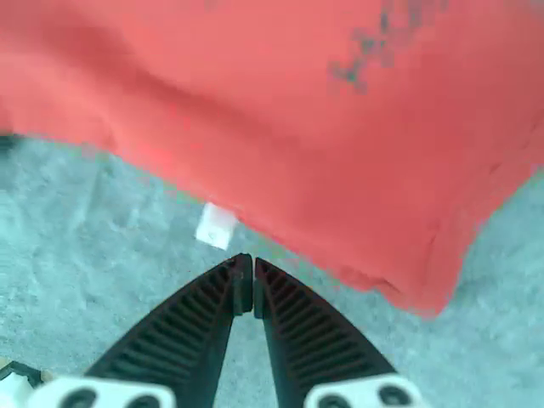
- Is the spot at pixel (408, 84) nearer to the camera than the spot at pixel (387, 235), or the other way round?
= spot at pixel (408, 84)
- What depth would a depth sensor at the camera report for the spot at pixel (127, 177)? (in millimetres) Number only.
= 175
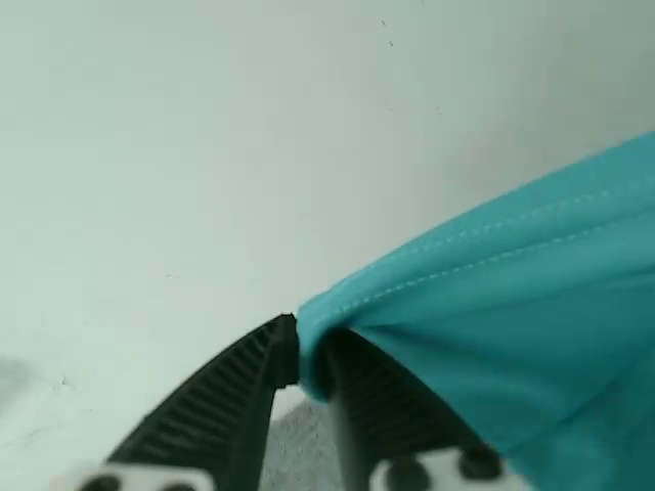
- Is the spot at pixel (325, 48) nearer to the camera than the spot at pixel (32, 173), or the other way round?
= spot at pixel (325, 48)
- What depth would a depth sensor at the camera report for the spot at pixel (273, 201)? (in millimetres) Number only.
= 279
